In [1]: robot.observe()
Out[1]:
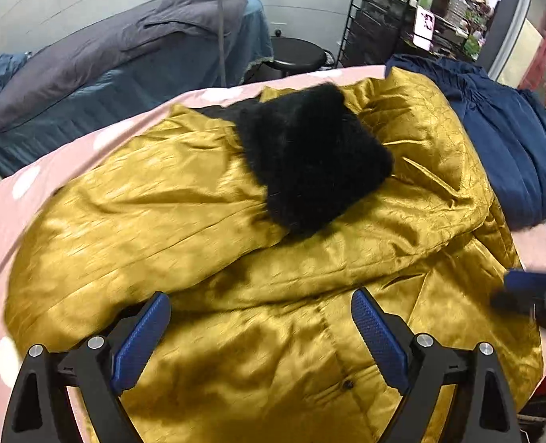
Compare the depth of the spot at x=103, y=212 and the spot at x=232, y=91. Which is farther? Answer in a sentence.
Of the spot at x=103, y=212 and the spot at x=232, y=91, the one sitting further away is the spot at x=232, y=91.
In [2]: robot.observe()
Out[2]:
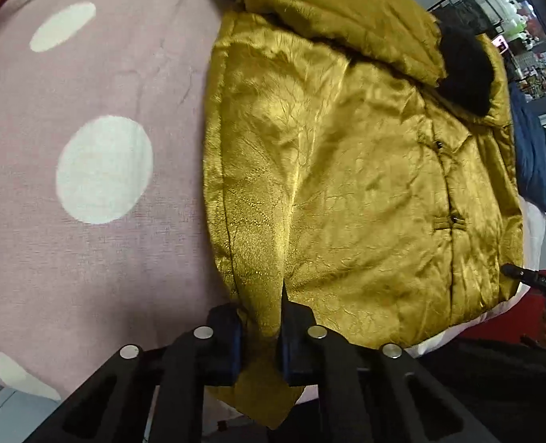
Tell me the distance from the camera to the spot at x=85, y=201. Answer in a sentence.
The spot at x=85, y=201 has a depth from the camera of 4.8 inches.
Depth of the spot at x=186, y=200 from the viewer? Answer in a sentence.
The camera's distance to the spot at x=186, y=200 comes out to 5.8 inches.
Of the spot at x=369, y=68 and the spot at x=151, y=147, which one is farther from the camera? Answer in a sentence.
Of the pair the spot at x=151, y=147 and the spot at x=369, y=68, the one farther out is the spot at x=369, y=68.
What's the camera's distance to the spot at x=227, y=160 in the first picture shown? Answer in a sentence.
In camera coordinates, the spot at x=227, y=160 in the first picture shown has a depth of 8.3 inches.
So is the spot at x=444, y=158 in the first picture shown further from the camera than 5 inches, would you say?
yes
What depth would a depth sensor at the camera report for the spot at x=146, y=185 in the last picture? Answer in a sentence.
The range from the camera to the spot at x=146, y=185 in the last picture is 5.5 inches.
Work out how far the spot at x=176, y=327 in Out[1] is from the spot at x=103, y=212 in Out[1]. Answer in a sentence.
Going straight from the spot at x=176, y=327 in Out[1] to the spot at x=103, y=212 in Out[1] covers 5.0 inches.
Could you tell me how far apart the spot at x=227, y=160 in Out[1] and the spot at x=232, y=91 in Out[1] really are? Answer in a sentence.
The straight-line distance between the spot at x=227, y=160 in Out[1] and the spot at x=232, y=91 in Out[1] is 9.1 inches.
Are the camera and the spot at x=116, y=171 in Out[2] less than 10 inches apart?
yes
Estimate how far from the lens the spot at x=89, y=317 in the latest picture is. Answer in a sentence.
The range from the camera to the spot at x=89, y=317 in the latest picture is 4.6 inches.
